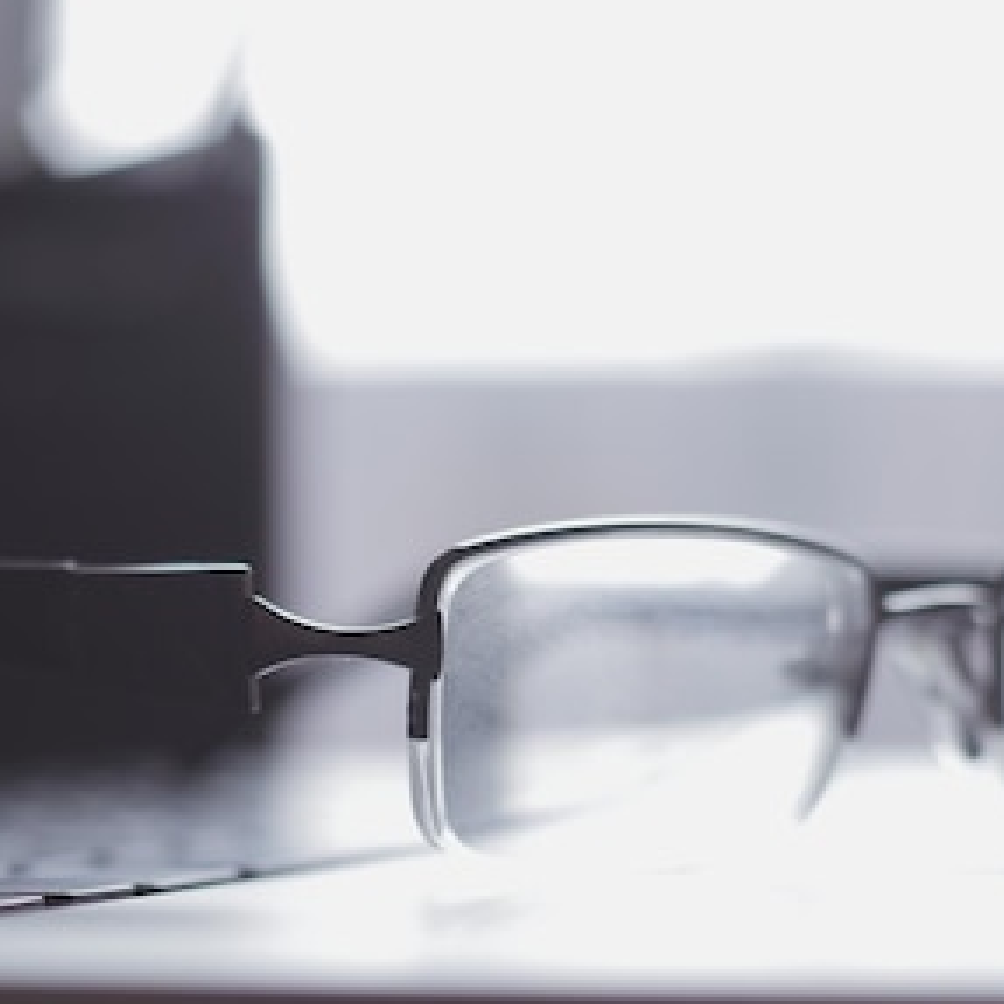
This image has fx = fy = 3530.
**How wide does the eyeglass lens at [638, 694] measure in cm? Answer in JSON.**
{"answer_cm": 4.5}

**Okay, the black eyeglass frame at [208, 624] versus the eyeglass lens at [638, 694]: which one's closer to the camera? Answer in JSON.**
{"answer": "black eyeglass frame"}

